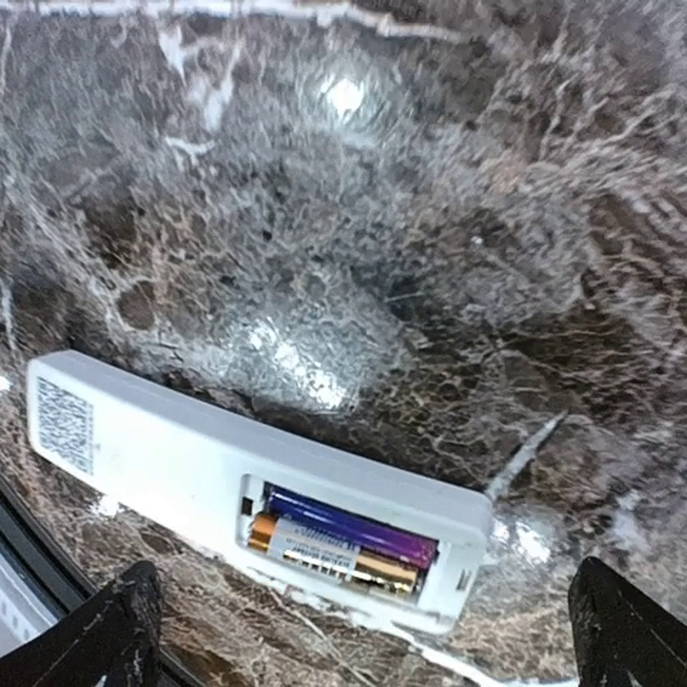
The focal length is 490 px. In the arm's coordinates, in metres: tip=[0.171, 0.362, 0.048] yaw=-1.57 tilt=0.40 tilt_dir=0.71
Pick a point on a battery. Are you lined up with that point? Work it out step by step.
Battery: at (286, 540)
Spot straight below the gripper: (386, 551)
Offset right in the picture: about -0.024 m
Offset up in the picture: about 0.001 m
Picture right, in the arm's axes = (cos(yaw), sin(yaw)) = (cos(-1.57), sin(-1.57)) = (0.001, -1.000)
Picture up, in the arm's axes = (-sin(yaw), cos(yaw)) = (1.000, 0.001)
Move = offset right * picture right + offset up * picture up = -0.024 * (0.001, -1.000) + 0.001 * (1.000, 0.001) = (0.001, 0.024) m
Goal = tip + move = (0.171, 0.362) + (0.001, 0.024) = (0.172, 0.386) m
Distance to move = sqrt(0.001^2 + 0.024^2) = 0.024 m
Lined up (within 0.02 m)? 0.024 >= 0.02, so no
